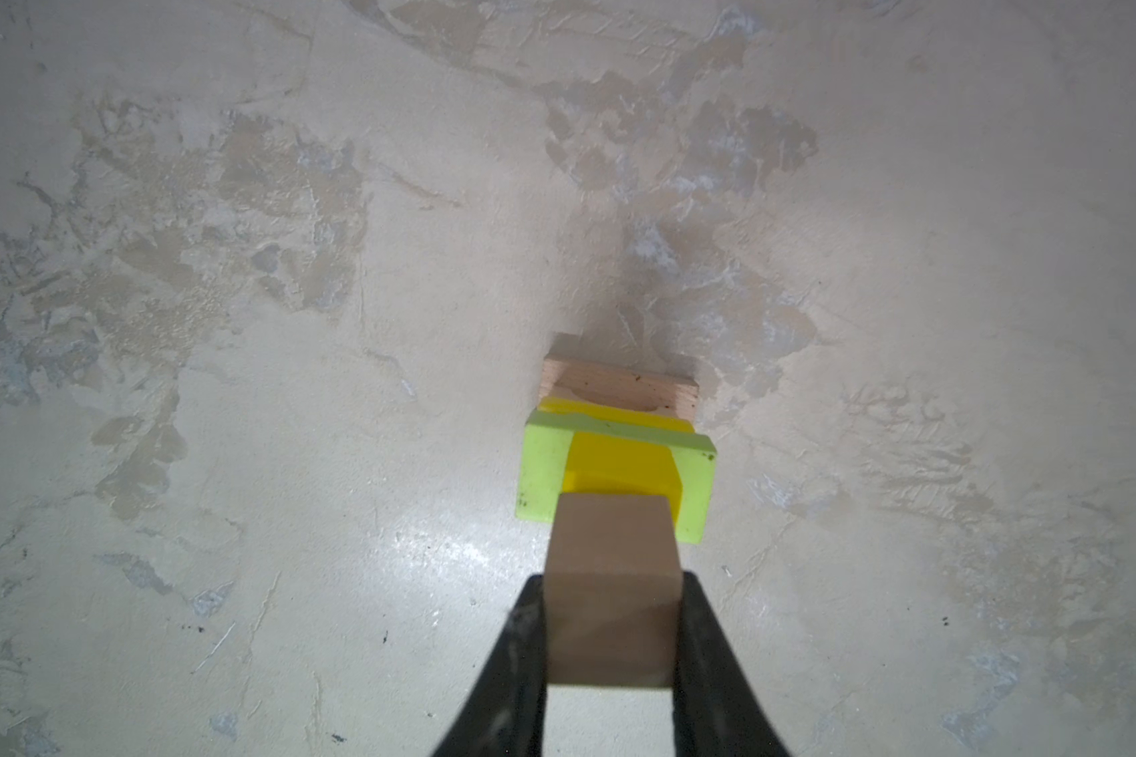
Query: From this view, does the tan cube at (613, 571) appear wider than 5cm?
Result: No.
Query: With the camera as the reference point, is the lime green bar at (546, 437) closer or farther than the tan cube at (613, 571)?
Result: Farther.
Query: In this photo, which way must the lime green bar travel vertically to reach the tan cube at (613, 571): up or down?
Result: Down.
